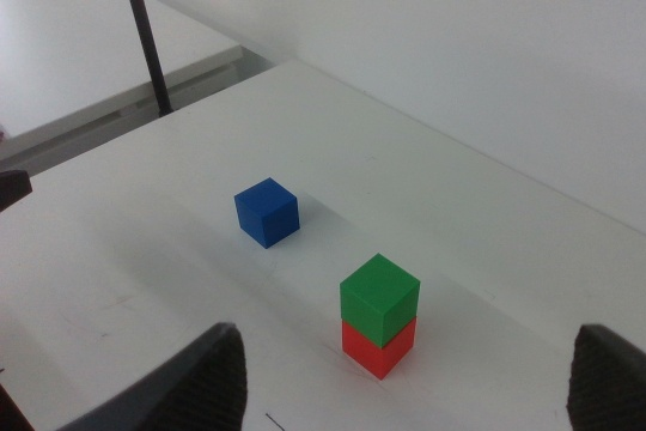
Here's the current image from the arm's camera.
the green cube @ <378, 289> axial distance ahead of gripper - 12.2 inches
